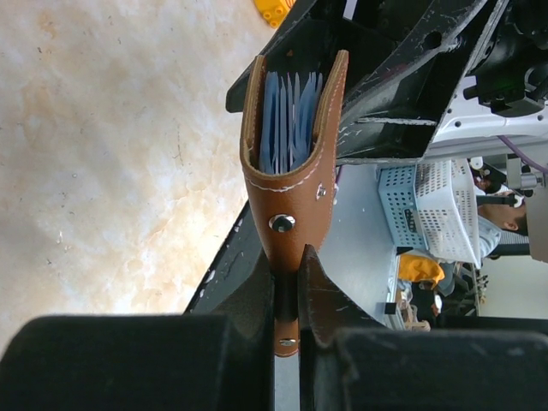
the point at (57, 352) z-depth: 3.3 centimeters
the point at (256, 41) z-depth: 43.3 centimeters
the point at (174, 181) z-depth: 30.0 centimeters
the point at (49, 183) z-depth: 21.4 centimeters
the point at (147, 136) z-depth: 28.0 centimeters
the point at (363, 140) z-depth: 18.6 centimeters
